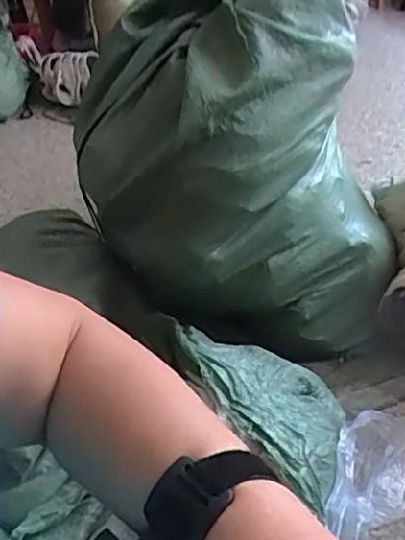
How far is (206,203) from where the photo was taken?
0.871 metres

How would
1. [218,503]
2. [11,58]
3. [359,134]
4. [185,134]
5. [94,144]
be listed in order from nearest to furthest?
[218,503]
[185,134]
[94,144]
[359,134]
[11,58]

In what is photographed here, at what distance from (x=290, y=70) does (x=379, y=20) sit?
1952mm

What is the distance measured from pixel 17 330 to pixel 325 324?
2.411ft

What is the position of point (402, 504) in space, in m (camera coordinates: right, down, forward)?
(0.279, 0.326, 0.862)

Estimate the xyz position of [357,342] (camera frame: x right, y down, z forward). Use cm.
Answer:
(26.0, 12.2, 102.5)

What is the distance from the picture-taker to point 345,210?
3.268 ft

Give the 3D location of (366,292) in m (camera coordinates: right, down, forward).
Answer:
(0.269, 0.036, 1.000)

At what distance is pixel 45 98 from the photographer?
2064 millimetres

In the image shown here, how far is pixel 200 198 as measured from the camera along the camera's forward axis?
2.848ft

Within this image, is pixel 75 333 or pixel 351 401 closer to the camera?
pixel 75 333

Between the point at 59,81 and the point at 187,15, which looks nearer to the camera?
the point at 187,15

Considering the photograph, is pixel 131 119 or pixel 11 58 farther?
pixel 11 58

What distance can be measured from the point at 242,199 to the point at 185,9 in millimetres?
342

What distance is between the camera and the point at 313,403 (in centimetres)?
87.0

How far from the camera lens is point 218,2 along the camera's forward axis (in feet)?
2.980

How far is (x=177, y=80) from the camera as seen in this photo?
2.775 ft

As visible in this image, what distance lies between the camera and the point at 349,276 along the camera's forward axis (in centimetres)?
98.7

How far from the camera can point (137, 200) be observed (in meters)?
0.902

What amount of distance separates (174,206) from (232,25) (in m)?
0.274

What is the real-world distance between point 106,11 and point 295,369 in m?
1.685

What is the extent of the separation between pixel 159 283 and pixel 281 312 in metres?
0.212

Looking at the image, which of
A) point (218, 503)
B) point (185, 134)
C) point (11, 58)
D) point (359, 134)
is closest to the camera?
point (218, 503)
